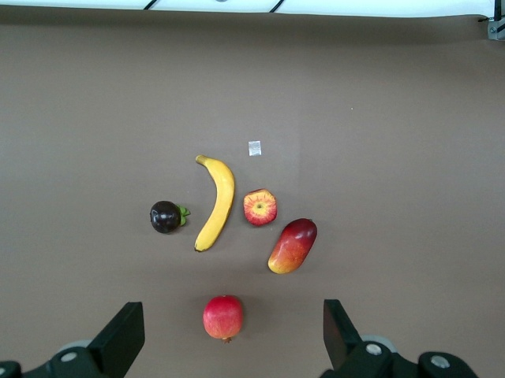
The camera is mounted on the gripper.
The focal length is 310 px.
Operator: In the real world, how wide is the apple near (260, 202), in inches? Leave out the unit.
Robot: 2.4
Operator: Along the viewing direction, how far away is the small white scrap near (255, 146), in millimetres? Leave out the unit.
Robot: 623
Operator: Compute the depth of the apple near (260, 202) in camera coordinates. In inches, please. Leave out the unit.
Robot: 22.2
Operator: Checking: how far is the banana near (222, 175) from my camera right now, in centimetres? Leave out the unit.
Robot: 59.4
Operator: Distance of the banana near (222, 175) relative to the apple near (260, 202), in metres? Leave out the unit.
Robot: 0.096
